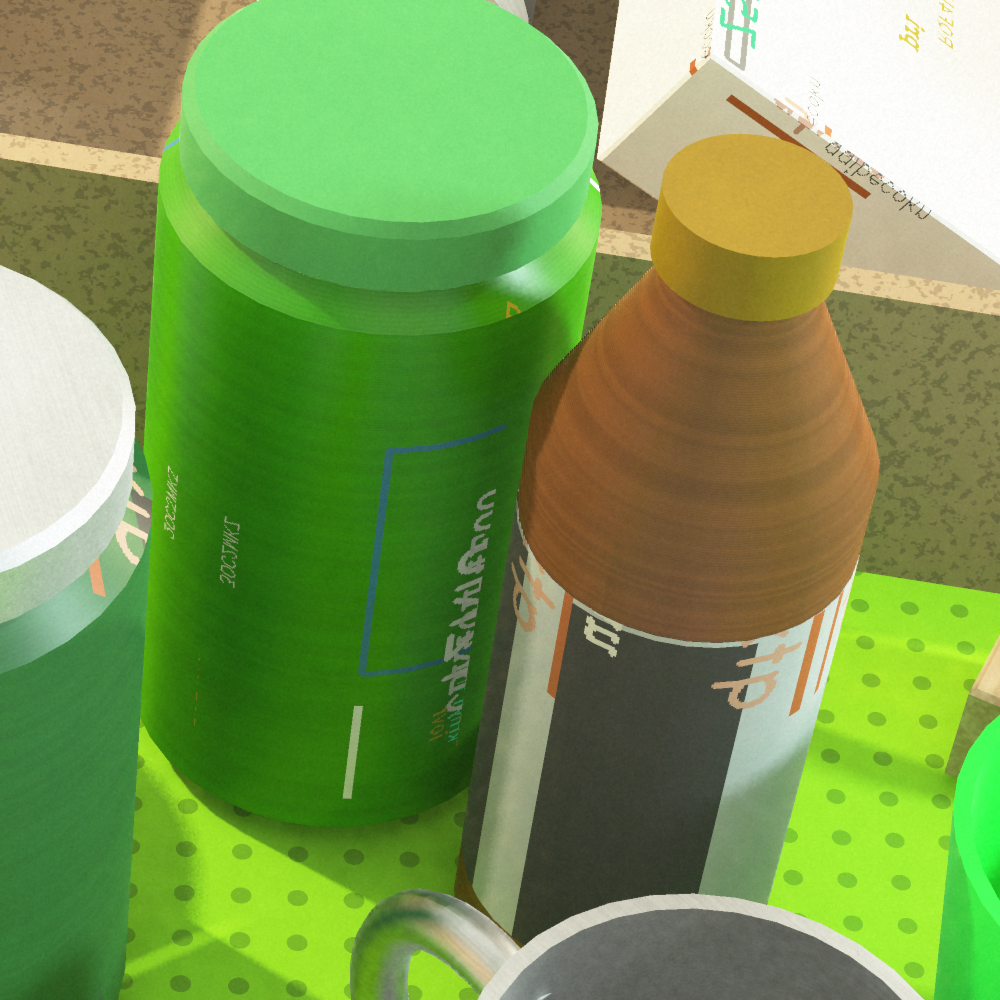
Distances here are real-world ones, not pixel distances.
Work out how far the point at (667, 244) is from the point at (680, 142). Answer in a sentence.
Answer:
Going straight from the point at (667, 244) to the point at (680, 142) covers 0.202 m.
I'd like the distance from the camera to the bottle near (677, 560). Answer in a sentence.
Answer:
The range from the camera to the bottle near (677, 560) is 0.549 m.
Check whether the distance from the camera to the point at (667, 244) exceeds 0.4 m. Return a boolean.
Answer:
true
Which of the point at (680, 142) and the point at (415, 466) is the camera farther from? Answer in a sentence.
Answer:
Given the point at (680, 142) and the point at (415, 466), the farther one from the lens is the point at (680, 142).
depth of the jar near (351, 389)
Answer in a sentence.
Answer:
Looking through the camera, the jar near (351, 389) is about 0.574 m away.
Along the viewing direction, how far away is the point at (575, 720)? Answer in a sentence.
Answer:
The photo places the point at (575, 720) at a depth of 0.581 m.
